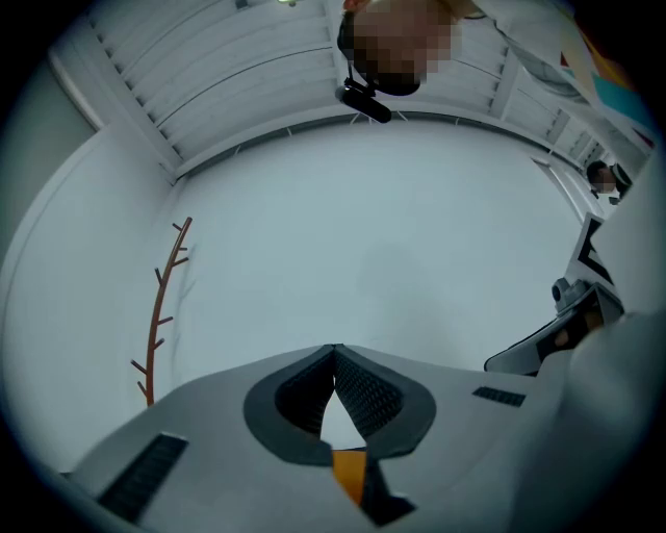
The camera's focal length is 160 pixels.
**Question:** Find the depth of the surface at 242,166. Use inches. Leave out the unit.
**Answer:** 43

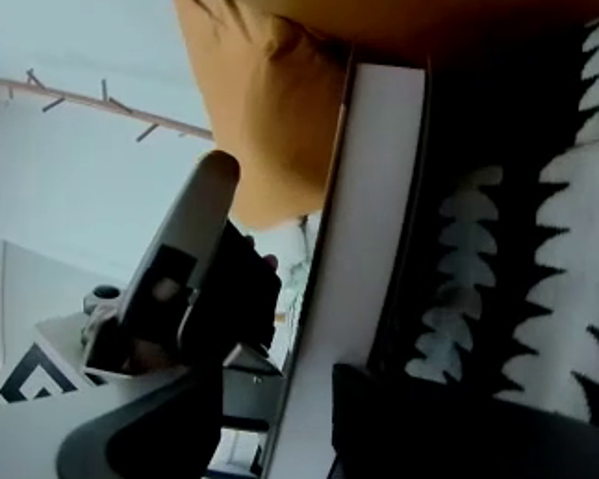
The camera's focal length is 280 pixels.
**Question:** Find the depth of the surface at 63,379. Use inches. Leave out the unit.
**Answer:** 4

